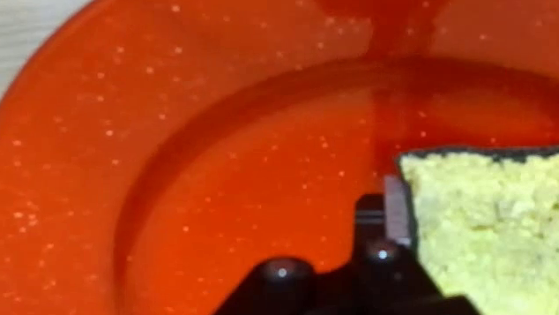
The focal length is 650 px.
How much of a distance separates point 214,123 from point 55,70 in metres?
0.04

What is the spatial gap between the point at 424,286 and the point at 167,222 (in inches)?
3.77

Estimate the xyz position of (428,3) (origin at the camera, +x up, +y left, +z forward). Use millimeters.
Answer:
(32, -31, 131)

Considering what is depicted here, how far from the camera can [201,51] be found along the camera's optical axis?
0.15 m

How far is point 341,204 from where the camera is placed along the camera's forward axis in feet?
0.57

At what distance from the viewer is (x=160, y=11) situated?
0.473 ft

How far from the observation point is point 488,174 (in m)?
0.14

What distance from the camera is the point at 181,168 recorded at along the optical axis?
0.578ft

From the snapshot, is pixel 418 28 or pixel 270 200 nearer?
pixel 418 28

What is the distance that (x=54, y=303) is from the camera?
8.14 inches

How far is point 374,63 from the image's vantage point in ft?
0.48

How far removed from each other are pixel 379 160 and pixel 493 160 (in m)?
0.03

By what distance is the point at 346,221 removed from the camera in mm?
179

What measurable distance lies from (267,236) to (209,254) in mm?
20

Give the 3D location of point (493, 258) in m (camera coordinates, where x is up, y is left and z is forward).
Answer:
(-0.024, -0.050, 0.145)

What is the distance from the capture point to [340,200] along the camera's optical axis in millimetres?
175

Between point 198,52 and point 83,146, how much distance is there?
4.4cm

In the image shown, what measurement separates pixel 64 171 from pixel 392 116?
0.281 ft

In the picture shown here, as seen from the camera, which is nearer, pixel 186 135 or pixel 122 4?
pixel 122 4

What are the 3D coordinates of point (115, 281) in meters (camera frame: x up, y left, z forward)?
(-0.036, 0.047, 0.199)
